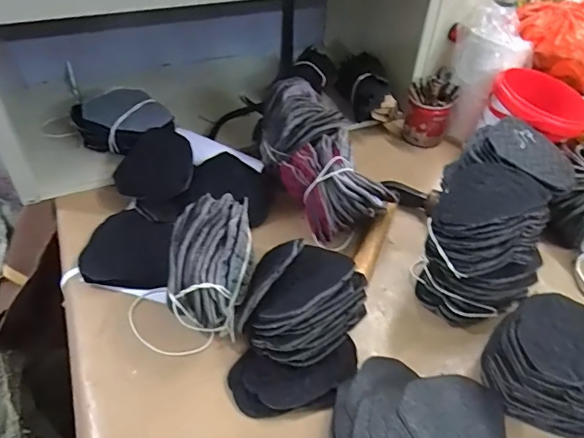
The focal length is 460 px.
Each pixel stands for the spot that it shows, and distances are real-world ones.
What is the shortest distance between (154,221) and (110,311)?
0.383 feet

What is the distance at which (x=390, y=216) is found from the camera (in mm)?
570

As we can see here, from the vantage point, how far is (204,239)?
1.377ft

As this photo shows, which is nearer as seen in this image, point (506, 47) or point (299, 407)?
point (299, 407)

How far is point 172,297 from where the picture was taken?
422 millimetres

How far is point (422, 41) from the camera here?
2.146 ft

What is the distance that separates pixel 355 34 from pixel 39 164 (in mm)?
619

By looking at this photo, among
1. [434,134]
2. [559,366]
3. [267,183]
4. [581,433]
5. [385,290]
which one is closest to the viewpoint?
[559,366]

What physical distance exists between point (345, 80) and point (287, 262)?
1.469 ft

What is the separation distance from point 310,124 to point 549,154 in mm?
274

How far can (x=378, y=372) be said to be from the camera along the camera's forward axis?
0.409 m

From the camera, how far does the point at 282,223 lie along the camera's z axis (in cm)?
57.6

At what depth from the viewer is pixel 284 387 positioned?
413 millimetres

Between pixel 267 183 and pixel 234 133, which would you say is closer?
pixel 267 183

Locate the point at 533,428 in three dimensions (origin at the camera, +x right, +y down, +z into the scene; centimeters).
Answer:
(21.4, 18.6, 39.5)

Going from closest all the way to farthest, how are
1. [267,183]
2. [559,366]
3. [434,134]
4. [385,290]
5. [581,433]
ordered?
1. [559,366]
2. [581,433]
3. [385,290]
4. [267,183]
5. [434,134]

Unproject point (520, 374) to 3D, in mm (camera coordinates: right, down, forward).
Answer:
(187, 127, 364)

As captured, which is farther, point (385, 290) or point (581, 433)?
point (385, 290)

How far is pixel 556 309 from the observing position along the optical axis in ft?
1.304

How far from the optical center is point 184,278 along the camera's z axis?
0.422m

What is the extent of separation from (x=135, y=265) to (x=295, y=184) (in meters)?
0.194

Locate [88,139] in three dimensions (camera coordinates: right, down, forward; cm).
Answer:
(-26.4, -10.3, 61.5)

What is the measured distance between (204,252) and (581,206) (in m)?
0.422
